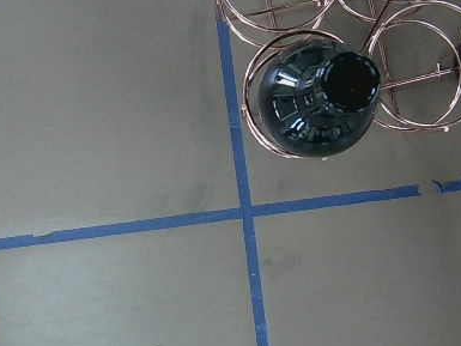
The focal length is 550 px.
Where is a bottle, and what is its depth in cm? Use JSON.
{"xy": [317, 92], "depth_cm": 24.4}
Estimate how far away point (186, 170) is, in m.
0.492
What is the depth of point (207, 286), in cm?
49.5
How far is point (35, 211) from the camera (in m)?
0.491
